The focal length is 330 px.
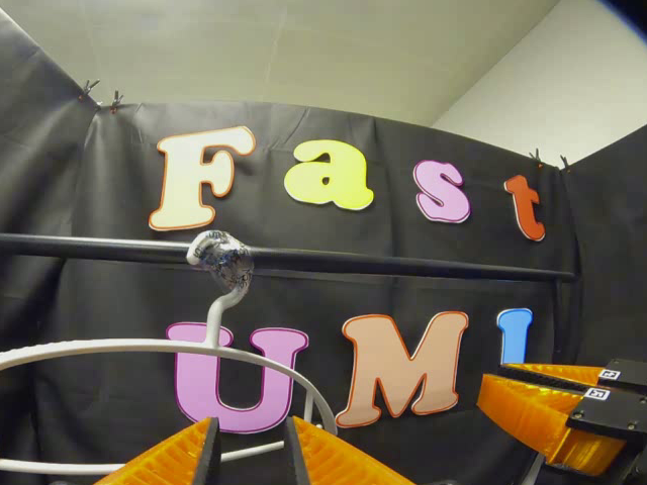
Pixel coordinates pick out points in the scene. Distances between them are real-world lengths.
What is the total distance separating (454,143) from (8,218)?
1348 millimetres

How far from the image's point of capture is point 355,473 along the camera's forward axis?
8.2cm

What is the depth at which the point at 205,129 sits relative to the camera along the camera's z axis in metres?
0.91

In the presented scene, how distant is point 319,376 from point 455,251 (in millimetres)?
518

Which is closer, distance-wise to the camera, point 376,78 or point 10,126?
point 10,126

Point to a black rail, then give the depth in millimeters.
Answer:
[396, 265], 265 millimeters

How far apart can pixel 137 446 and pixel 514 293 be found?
0.99 metres

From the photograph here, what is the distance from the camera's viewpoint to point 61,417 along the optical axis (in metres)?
0.45

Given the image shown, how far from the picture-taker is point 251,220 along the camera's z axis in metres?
0.77

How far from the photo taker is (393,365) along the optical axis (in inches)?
25.03

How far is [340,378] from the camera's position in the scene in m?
0.61

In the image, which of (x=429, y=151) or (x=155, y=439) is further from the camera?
(x=429, y=151)

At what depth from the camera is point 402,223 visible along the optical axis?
0.86 meters

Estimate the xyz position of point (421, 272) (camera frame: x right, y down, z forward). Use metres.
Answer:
(0.086, 0.028, 0.273)

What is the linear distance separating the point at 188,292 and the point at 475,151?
107.9cm

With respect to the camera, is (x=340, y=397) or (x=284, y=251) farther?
(x=340, y=397)

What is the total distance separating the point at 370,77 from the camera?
1741 mm

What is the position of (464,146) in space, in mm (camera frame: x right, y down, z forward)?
(529, -400, 1062)
